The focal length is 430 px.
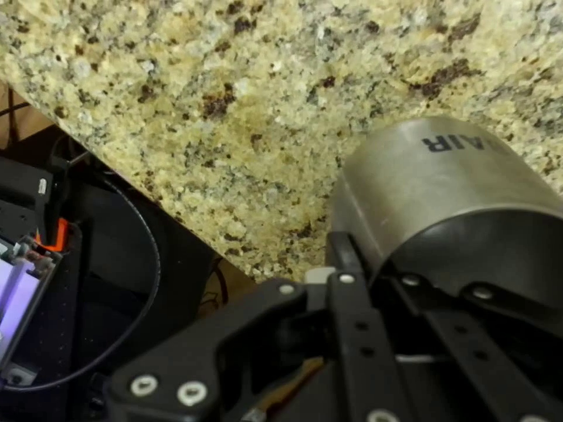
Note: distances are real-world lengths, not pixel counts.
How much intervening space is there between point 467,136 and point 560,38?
122 mm

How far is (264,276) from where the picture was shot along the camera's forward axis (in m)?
0.319

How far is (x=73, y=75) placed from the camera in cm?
26.3

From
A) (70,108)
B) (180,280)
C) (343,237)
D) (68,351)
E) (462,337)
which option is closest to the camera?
(462,337)

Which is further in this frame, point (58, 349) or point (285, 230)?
point (58, 349)

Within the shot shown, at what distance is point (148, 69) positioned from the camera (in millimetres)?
257

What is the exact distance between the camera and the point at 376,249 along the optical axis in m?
0.141

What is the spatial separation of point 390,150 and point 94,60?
19.2cm

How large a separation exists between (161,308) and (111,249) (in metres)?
0.087

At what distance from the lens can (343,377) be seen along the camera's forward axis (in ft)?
0.261

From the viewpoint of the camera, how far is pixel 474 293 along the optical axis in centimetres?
12.0

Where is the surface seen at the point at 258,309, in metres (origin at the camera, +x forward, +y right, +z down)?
(0.111, -0.006, 0.025)

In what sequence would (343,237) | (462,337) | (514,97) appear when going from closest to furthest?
1. (462,337)
2. (343,237)
3. (514,97)

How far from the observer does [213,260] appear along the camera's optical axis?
465mm

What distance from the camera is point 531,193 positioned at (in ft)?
0.434

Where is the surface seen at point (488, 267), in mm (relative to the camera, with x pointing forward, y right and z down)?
(187, 90, 25)

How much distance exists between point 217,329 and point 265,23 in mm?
191

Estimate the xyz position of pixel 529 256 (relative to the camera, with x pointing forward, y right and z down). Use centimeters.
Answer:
(17.3, 10.0, 1.8)

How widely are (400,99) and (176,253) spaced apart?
296 millimetres

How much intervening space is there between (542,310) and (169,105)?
0.225 meters

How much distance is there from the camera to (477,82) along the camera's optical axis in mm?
243

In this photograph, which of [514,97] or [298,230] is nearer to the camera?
[514,97]

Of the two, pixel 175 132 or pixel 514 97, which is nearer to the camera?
pixel 514 97
